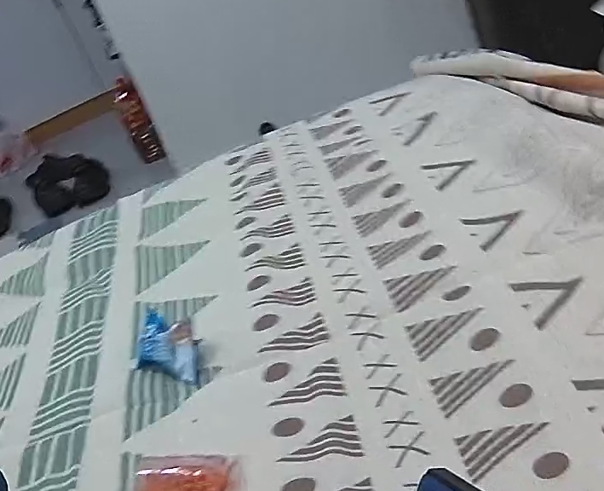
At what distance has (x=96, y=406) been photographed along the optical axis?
1.346ft

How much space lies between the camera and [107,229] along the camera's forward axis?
62.8cm

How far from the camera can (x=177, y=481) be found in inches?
12.27

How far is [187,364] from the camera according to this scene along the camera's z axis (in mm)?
404

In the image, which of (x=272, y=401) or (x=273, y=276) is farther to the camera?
(x=273, y=276)

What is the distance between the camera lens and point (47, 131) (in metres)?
2.682

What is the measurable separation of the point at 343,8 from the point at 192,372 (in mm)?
1332

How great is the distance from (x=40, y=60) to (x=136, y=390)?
2549mm

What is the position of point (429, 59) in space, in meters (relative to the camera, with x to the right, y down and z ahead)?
(0.150, -0.215, 0.703)

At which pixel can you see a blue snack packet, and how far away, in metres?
(168, 347), 0.406 metres

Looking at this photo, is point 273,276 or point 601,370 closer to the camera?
point 601,370

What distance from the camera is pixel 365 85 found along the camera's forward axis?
64.81 inches

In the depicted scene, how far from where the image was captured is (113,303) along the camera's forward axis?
0.514 metres

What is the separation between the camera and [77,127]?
2683 millimetres

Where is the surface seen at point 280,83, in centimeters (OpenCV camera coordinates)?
(-4.7, -41.7, 160.6)

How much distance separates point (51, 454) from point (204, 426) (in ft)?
0.370

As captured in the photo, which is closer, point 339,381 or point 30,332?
point 339,381

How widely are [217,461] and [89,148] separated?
7.325ft
